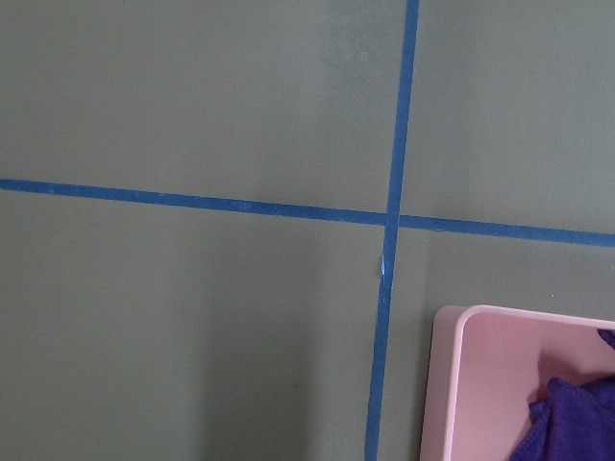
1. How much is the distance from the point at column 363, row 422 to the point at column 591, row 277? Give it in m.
0.209m
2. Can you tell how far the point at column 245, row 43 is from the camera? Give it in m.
0.376m
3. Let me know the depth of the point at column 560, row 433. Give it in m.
0.313m
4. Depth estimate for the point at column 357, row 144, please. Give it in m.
0.362m
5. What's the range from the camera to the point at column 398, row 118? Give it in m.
0.361m
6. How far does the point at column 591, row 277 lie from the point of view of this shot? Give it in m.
0.341m
